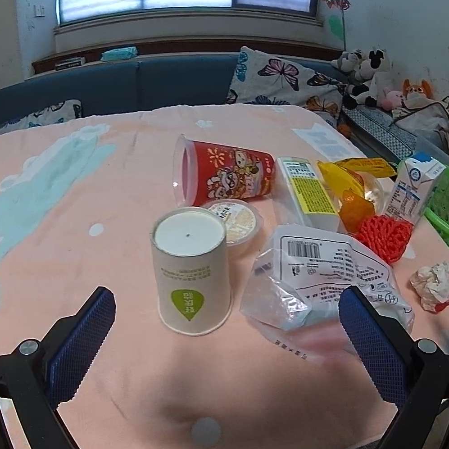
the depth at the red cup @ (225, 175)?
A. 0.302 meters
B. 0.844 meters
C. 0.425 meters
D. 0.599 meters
A. 0.302 meters
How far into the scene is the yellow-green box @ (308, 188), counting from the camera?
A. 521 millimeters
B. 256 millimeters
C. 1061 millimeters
B. 256 millimeters
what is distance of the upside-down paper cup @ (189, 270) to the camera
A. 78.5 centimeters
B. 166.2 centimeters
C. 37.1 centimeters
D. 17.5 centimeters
D. 17.5 centimeters
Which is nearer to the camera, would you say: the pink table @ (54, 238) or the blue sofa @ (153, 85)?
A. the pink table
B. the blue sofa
A. the pink table
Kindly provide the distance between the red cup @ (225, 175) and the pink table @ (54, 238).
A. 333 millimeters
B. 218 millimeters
B. 218 millimeters
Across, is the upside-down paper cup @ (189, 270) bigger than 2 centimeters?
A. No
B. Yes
B. Yes
